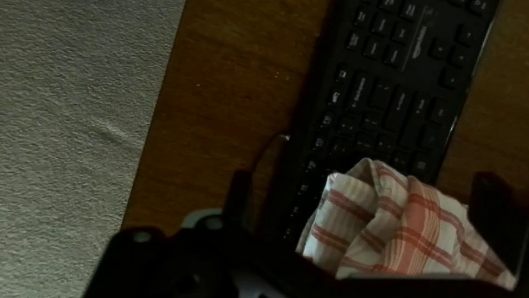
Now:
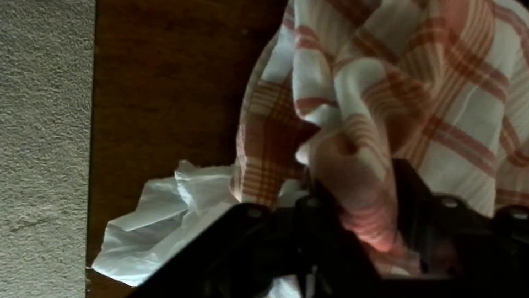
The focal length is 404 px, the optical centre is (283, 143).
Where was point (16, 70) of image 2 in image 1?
[93, 198]
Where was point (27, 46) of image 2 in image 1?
[107, 181]
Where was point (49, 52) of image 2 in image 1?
[122, 187]
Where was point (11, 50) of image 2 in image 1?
[95, 183]
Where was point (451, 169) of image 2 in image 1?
out of view
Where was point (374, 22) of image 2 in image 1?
moved
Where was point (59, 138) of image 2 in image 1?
hidden
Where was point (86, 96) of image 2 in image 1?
hidden
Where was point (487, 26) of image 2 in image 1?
moved
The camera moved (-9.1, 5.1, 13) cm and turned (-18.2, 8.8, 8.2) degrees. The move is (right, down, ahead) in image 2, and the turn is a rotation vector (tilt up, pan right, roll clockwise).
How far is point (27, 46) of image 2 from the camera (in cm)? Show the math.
Match in image 1: (107, 181)
Lens distortion: small
Corrected for the turn = (107, 181) rotated by (18.2, -8.8, -8.2) degrees = (23, 81)
Parallax in y = 81 - 46 = 35 px
Pixels from centre = 81 - 143 = -62 px
Depth = (focal length * move down - pixels from centre * move ahead) / parallax = (404 * 5.1 - (-62) * 13) / 35 = (2060.4 - (-806)) / 35 = 2866.4 / 35 = 81.9 cm
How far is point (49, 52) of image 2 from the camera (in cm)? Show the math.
Match in image 1: (122, 187)
Lens distortion: small
Corrected for the turn = (122, 187) rotated by (18.2, -8.8, -8.2) degrees = (42, 85)
Parallax in y = 85 - 52 = 33 px
Pixels from centre = 85 - 143 = -58 px
Depth = (focal length * move down - pixels from centre * move ahead) / parallax = (404 * 5.1 - (-58) * 13) / 33 = (2060.4 - (-754)) / 33 = 2814.4 / 33 = 85.3 cm
